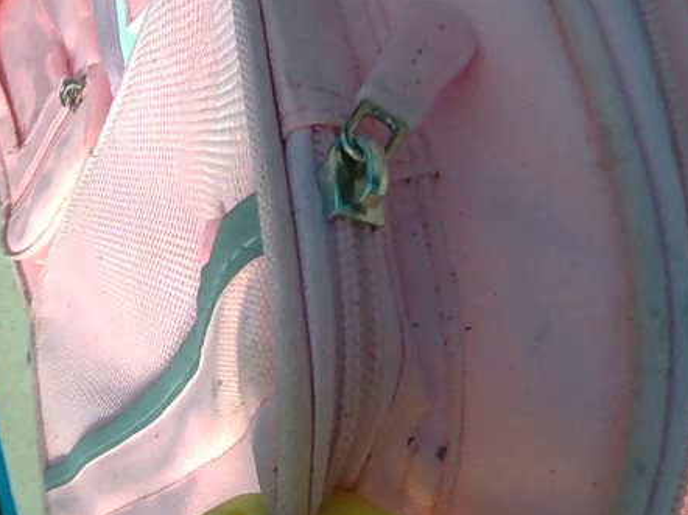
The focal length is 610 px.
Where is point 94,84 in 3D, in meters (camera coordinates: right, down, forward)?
(-0.088, -0.061, 0.212)

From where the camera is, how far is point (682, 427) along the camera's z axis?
9.6 centimetres

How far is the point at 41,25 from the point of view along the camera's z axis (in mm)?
237

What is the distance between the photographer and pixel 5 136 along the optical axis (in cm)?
26.4

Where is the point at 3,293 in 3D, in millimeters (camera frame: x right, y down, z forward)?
(-304, 31, 517)

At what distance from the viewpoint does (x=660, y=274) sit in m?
0.099

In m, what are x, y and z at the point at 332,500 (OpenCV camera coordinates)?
(-0.002, 0.035, 0.085)

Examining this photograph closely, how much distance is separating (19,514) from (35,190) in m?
0.479

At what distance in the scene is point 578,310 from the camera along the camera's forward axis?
104mm

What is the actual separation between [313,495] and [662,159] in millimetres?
73

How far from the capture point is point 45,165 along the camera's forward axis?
23.7 centimetres

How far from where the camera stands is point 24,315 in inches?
19.51

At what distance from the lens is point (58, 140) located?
23.0 cm

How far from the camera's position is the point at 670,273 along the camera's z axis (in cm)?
9.8
